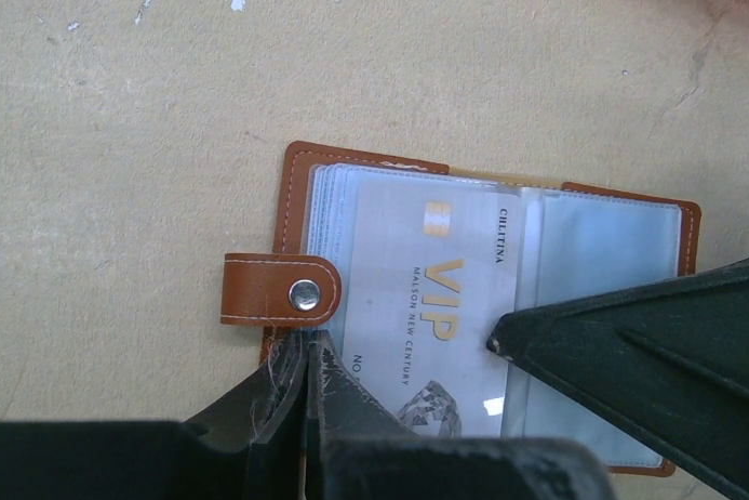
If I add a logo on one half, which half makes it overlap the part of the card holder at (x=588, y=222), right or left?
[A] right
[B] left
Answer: A
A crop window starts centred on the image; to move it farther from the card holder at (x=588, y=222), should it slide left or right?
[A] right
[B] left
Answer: B
